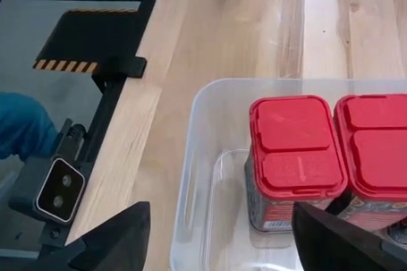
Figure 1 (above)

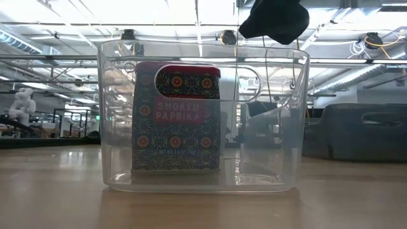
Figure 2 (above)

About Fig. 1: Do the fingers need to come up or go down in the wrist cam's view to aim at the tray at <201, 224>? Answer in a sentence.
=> Judging by the wrist camera, the tool tip reaches alignment with the tray at <201, 224> by moving down.
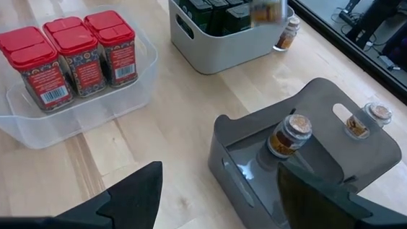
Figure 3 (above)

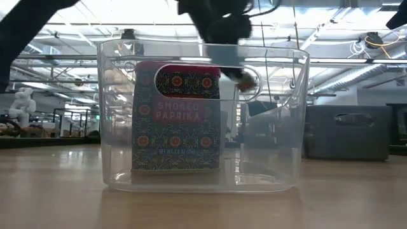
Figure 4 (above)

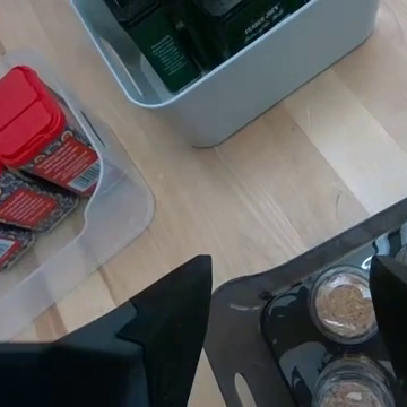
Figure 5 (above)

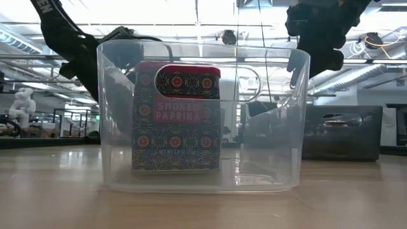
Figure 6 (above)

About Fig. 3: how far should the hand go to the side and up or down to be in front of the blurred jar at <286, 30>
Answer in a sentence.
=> The in-plane displacement between the gripper axis and the blurred jar at <286, 30> amounts to 156 mm right and 77 mm up.
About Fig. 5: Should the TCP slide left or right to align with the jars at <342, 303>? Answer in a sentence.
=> Relative to the gripper, the jars at <342, 303> are on the right.
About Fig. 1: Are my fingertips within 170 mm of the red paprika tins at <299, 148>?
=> yep
